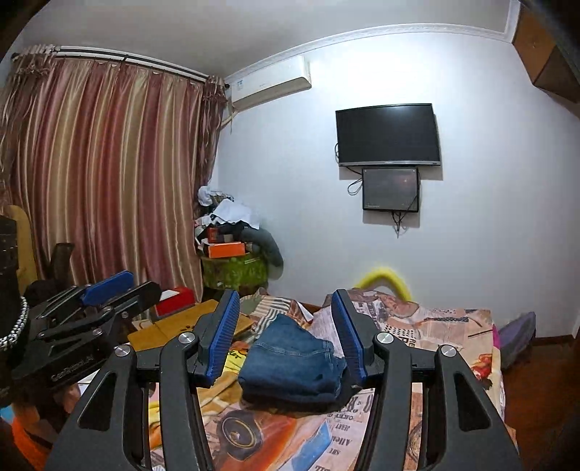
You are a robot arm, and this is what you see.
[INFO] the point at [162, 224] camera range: 1.67 metres.
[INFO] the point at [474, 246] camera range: 1.07 metres.
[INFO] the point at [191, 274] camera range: 1.79 metres.
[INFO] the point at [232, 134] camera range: 2.08 metres.
